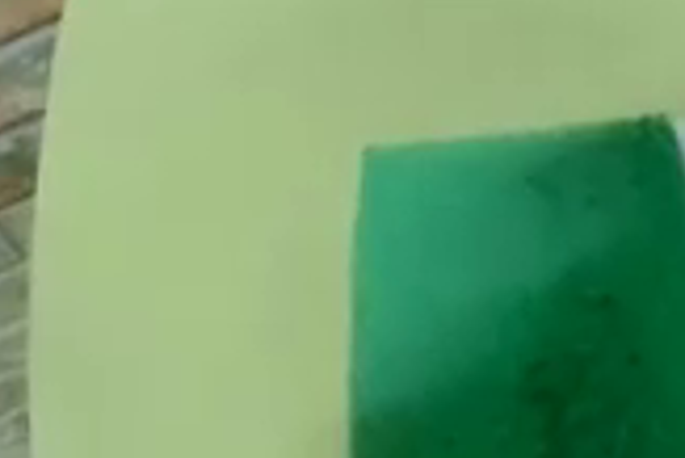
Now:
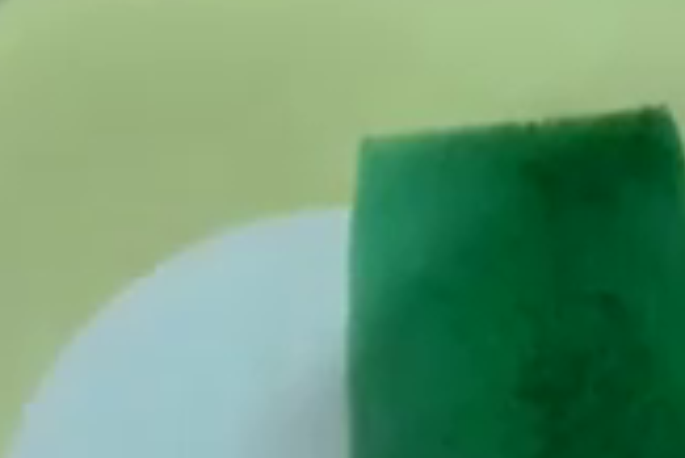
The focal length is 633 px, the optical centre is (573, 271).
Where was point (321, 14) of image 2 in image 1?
out of view
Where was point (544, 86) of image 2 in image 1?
out of view
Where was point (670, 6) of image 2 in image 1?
out of view
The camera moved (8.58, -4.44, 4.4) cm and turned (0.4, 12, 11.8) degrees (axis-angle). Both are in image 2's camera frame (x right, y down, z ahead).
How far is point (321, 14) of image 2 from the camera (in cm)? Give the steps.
In image 1: out of view, so can't triangulate
Depth ~ 23.6 cm
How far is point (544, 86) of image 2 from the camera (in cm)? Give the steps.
In image 1: out of view, so can't triangulate
Depth ~ 21.7 cm
